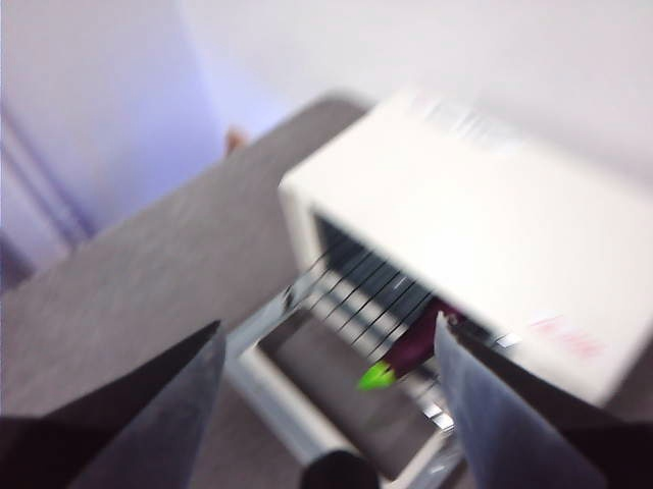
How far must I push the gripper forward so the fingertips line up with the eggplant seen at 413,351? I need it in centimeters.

Around 27.4 centimeters forward.

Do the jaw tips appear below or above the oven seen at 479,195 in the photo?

The jaw tips appear below the oven seen at 479,195 in the photo.

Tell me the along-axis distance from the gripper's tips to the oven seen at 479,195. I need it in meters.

Estimated 0.314 meters.

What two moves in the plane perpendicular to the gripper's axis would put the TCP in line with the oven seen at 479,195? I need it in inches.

It's 5.5 inches to the right and 1.8 inches down in the gripper's frame.

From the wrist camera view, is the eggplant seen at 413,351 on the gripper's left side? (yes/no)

No.

